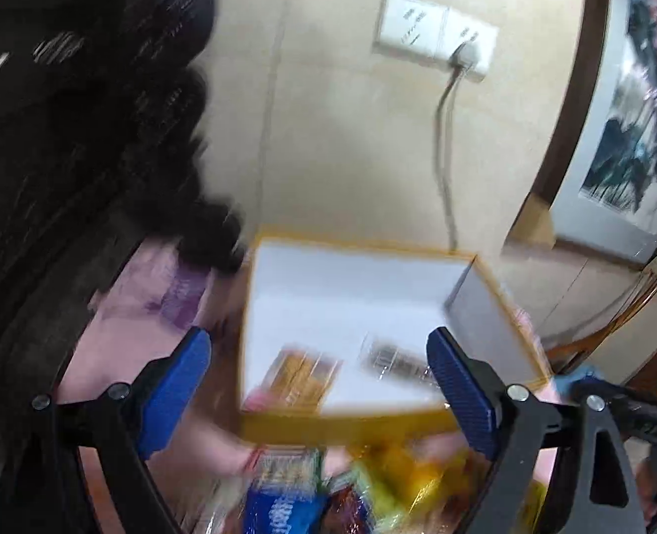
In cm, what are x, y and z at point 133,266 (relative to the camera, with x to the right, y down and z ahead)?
(-30.4, 0.4, 41.2)

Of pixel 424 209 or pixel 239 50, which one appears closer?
pixel 239 50

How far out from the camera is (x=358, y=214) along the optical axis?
0.500 metres

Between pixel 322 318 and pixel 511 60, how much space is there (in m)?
0.494

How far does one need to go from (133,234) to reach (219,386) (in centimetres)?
25.2

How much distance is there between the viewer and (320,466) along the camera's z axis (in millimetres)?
259

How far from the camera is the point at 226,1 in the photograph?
279 mm

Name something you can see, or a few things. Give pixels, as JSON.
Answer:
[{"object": "snack packets", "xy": [296, 533]}]

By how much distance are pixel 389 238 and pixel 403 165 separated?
13.7cm

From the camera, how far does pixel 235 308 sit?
421 mm

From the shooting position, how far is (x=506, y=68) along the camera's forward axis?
0.334 m

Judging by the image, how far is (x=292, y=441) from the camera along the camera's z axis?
253 mm

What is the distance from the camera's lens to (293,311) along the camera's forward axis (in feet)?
1.427

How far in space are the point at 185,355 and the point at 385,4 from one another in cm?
43.9

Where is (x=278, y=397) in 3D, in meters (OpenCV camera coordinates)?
(-0.054, 0.148, 0.321)

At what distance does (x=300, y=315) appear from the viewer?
434mm

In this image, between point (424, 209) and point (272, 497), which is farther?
point (424, 209)

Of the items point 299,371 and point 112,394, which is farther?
point 299,371
